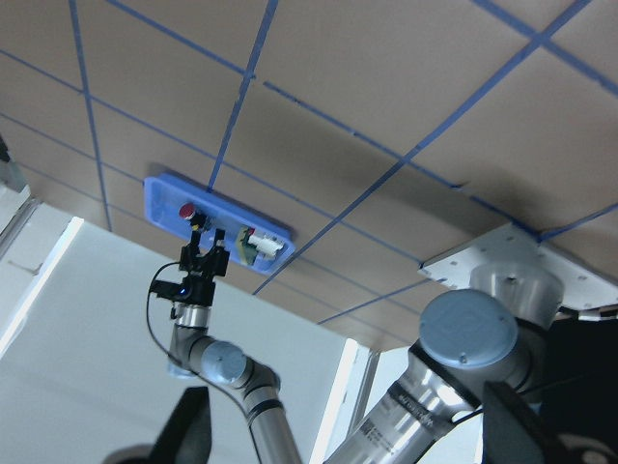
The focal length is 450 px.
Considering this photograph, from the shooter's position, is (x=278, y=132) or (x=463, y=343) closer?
(x=463, y=343)

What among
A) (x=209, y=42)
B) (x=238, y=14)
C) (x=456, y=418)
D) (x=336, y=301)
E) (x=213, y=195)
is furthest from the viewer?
(x=336, y=301)

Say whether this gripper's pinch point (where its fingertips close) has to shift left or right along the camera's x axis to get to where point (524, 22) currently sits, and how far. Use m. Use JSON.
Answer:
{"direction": "right", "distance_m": 0.181}

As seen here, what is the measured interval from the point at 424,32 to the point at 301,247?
2.025 feet

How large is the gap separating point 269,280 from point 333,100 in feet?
2.55

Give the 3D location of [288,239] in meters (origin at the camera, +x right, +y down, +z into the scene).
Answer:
(-0.047, 0.015, 0.925)

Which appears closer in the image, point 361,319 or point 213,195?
point 213,195

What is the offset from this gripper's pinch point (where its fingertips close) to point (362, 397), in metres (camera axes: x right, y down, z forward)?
(0.161, 0.498, 1.348)

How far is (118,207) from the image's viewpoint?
1162 mm

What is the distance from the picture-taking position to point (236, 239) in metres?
1.07

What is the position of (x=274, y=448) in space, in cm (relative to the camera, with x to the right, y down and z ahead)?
(-6.7, 39.6, 82.3)

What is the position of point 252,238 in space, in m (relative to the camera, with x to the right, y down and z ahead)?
(-0.125, 0.013, 0.957)

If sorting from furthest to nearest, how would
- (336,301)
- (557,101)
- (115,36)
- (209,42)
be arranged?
(336,301), (115,36), (209,42), (557,101)

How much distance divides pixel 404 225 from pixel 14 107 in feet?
2.58

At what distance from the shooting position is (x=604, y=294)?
29.02 inches

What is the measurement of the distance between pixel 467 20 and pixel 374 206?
0.37 meters

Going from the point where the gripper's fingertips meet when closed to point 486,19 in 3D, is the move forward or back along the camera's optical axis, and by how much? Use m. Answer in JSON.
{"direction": "forward", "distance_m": 0.254}

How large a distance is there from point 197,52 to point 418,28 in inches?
11.30

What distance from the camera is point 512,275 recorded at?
73.8 centimetres

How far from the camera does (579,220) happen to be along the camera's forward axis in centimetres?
61.0

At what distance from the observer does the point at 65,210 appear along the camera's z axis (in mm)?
1339

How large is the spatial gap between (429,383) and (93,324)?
7.080ft

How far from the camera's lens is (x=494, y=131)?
52.7 centimetres

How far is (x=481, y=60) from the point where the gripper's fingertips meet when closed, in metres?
0.40

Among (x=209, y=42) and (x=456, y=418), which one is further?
(x=456, y=418)

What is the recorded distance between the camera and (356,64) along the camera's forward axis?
508 millimetres

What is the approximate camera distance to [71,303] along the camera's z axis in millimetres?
2306
